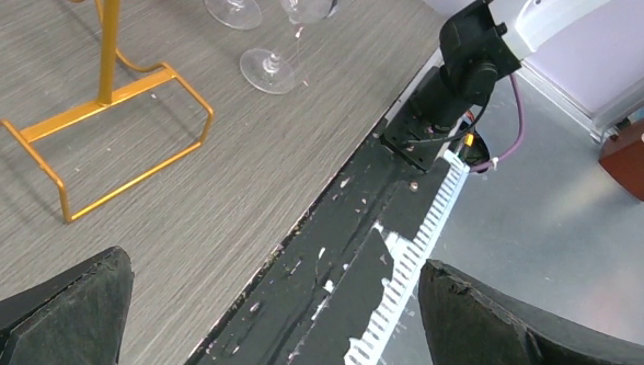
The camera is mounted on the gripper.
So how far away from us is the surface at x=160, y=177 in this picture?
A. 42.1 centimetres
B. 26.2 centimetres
A
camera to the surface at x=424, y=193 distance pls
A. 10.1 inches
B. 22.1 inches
B
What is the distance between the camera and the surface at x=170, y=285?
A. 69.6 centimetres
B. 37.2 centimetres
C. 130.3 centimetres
B
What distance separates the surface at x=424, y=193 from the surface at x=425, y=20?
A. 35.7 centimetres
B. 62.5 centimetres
A
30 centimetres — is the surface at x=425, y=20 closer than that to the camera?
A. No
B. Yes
A
